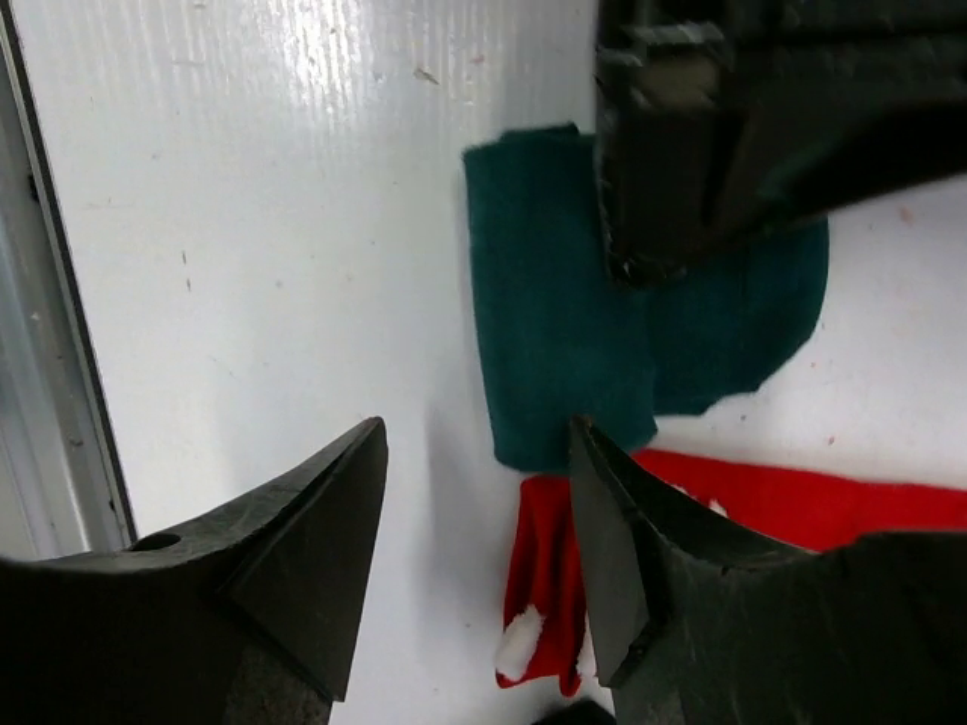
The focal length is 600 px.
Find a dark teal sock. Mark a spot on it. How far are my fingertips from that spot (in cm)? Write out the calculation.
Where the fingertips would meet: pixel (474, 433), depth ≈ 14.9 cm
Dark teal sock: pixel (571, 343), depth ≈ 15.6 cm
Ahead = object depth - fingertip depth = 15.6 - 14.9 = 0.7 cm
Right of the fingertips ≈ 2.5 cm
Down from the fingertips ≈ -2.3 cm
Total distance = sqrt(ahead^2 + right^2 + down^2) = sqrt(0.7^2 + 2.5^2 + (-2.3)^2) = 3.5 cm
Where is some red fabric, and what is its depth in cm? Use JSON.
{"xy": [546, 565], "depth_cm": 18.5}
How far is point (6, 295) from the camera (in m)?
0.177
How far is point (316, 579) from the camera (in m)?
0.094
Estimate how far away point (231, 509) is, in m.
0.091
